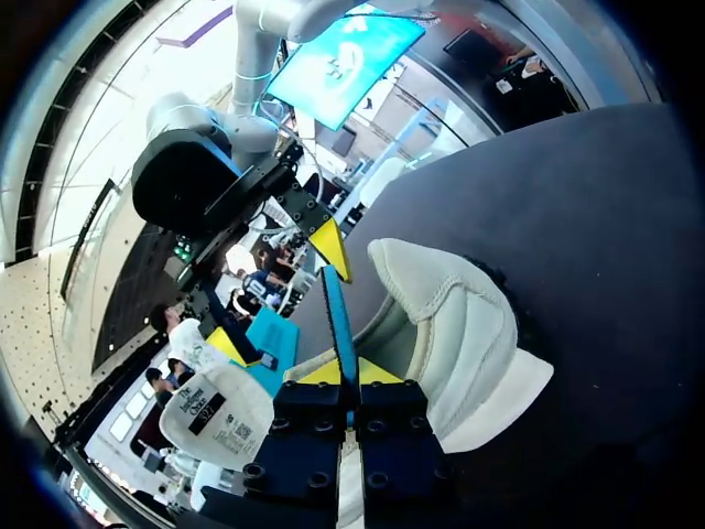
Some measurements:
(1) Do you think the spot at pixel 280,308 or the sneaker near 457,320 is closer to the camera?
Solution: Between the spot at pixel 280,308 and the sneaker near 457,320, the one closer to the camera is the sneaker near 457,320.
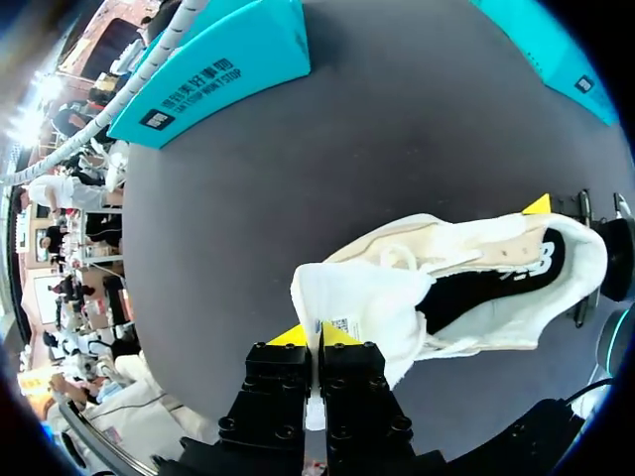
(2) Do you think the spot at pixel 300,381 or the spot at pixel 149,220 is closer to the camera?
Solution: Between the spot at pixel 300,381 and the spot at pixel 149,220, the one closer to the camera is the spot at pixel 300,381.
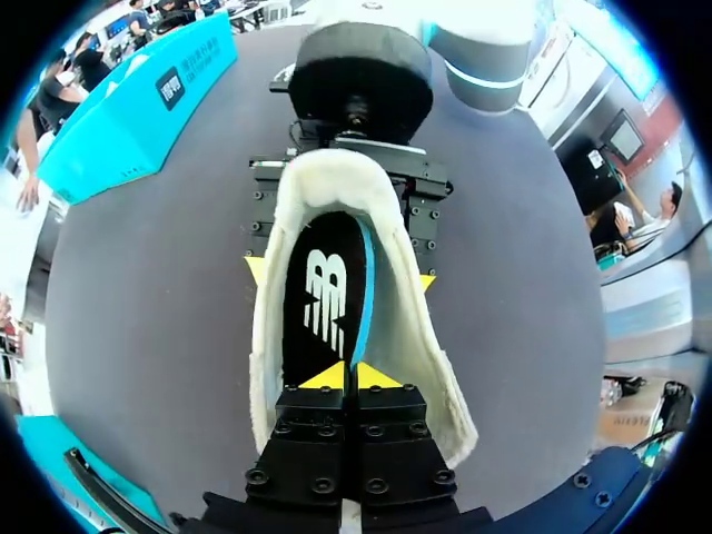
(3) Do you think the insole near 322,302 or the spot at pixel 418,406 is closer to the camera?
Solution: Between the insole near 322,302 and the spot at pixel 418,406, the one closer to the camera is the spot at pixel 418,406.
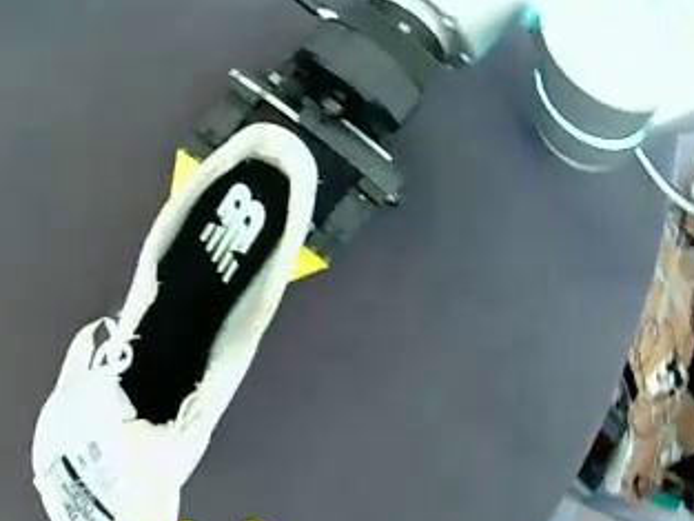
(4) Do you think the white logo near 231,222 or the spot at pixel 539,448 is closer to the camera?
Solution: Between the white logo near 231,222 and the spot at pixel 539,448, the one closer to the camera is the white logo near 231,222.
